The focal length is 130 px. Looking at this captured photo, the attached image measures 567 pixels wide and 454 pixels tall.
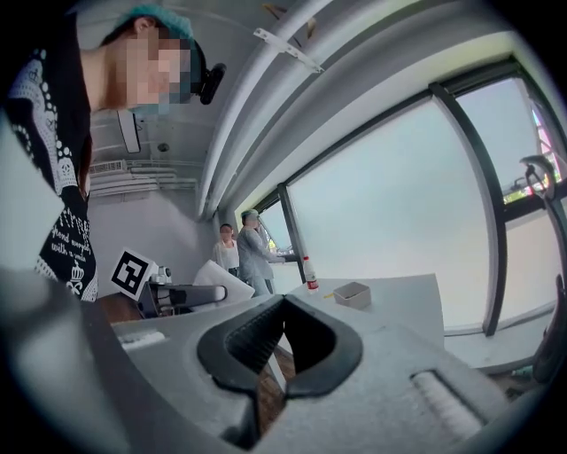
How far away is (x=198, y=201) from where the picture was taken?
180.9 cm

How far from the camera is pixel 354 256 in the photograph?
1067mm

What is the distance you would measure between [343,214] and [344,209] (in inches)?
1.56

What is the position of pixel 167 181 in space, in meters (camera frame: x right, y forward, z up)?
(-2.194, 1.969, 0.870)

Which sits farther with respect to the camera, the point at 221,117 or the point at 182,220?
the point at 182,220

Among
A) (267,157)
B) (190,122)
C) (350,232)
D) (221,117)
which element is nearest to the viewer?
(221,117)

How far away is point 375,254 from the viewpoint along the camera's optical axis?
3.049ft

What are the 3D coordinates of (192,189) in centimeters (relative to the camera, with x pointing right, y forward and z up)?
(-194.8, 245.5, 81.1)

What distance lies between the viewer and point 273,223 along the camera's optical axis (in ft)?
6.546

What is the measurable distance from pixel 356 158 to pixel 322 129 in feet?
1.233

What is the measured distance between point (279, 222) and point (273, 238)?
1.156 ft

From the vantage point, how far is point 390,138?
0.718 m

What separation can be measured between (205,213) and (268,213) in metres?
1.279

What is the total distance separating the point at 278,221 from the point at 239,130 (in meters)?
1.229

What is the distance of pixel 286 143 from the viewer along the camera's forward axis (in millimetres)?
1021

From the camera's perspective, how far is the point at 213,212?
226.1cm

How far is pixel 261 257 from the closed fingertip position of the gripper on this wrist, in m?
1.362

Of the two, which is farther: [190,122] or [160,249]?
[160,249]

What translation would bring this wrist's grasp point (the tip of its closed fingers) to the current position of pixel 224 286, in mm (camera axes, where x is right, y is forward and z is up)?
(-104, 117, -57)

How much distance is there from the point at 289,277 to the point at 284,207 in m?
0.899

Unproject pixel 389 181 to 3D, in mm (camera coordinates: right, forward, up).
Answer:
(755, 791, 333)

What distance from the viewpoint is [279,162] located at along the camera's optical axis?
1.117 metres

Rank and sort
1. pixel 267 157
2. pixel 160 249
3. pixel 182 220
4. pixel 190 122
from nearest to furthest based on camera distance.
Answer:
pixel 267 157
pixel 190 122
pixel 160 249
pixel 182 220

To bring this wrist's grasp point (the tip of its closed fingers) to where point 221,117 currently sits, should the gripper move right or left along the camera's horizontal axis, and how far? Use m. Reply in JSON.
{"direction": "left", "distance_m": 0.422}

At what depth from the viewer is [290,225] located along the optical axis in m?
1.497

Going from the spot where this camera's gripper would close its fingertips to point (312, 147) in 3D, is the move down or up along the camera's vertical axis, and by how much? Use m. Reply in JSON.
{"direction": "up", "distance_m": 0.710}

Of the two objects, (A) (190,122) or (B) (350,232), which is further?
(A) (190,122)
